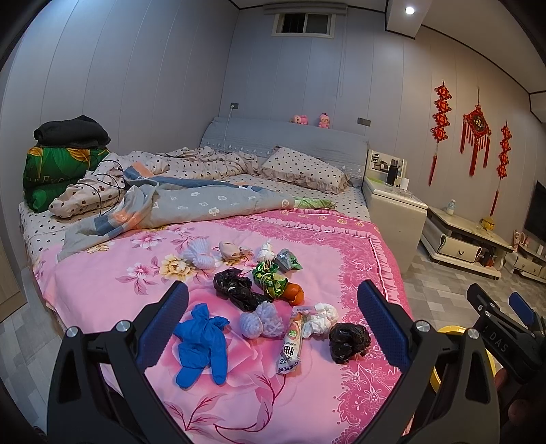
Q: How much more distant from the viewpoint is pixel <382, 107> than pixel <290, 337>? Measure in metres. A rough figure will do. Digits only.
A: 1.7
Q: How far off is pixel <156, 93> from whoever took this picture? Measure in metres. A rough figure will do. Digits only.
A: 1.6
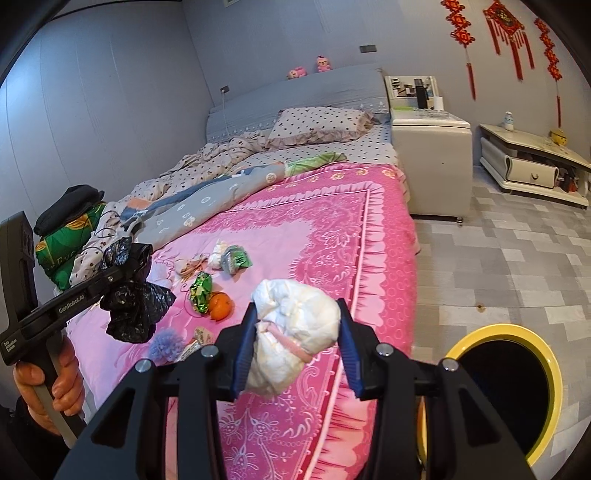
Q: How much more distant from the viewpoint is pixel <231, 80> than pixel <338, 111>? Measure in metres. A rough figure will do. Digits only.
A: 0.6
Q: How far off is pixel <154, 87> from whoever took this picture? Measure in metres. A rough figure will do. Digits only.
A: 1.6
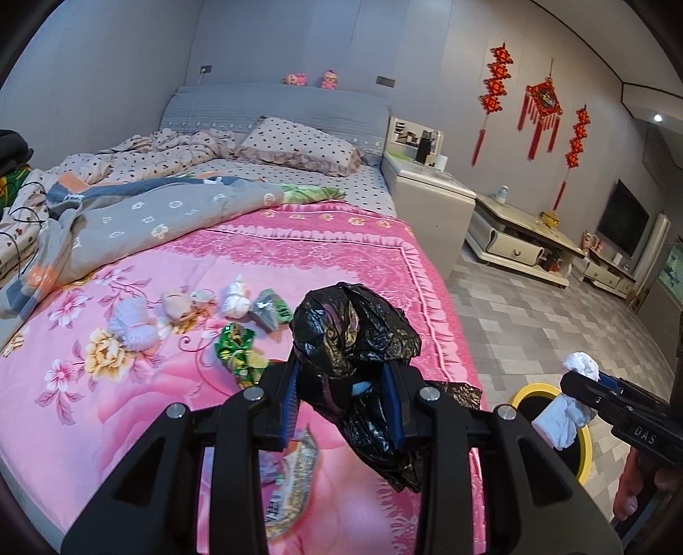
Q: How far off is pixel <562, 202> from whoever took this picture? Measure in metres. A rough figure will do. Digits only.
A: 2.2
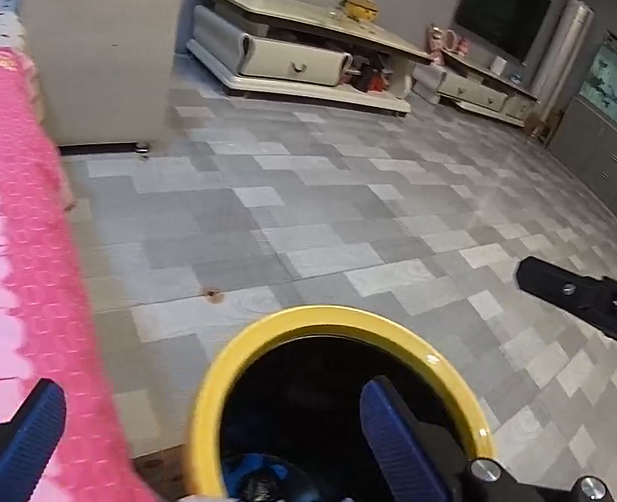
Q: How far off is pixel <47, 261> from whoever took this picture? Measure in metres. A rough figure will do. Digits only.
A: 0.3
